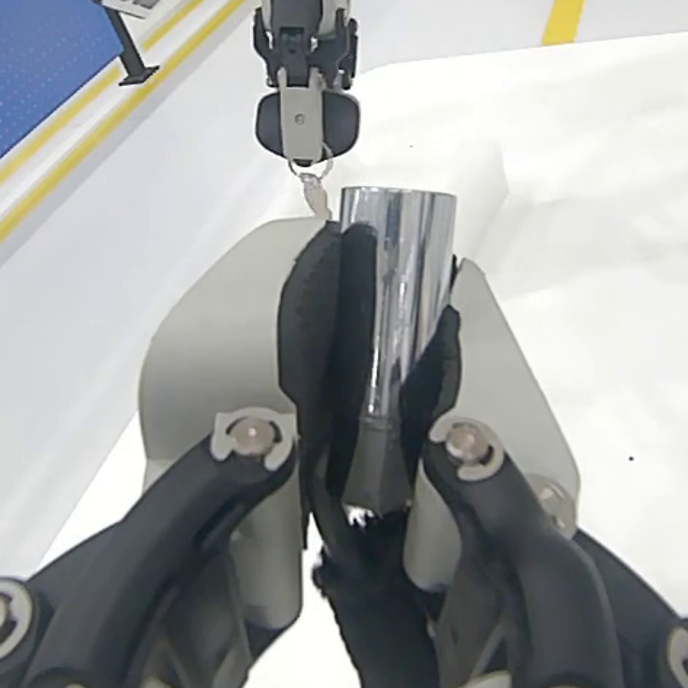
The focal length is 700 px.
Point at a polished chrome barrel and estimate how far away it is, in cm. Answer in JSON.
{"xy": [410, 226], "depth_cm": 11.2}
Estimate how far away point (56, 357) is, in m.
1.628
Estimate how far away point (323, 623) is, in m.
0.347
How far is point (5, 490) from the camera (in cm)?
134.1
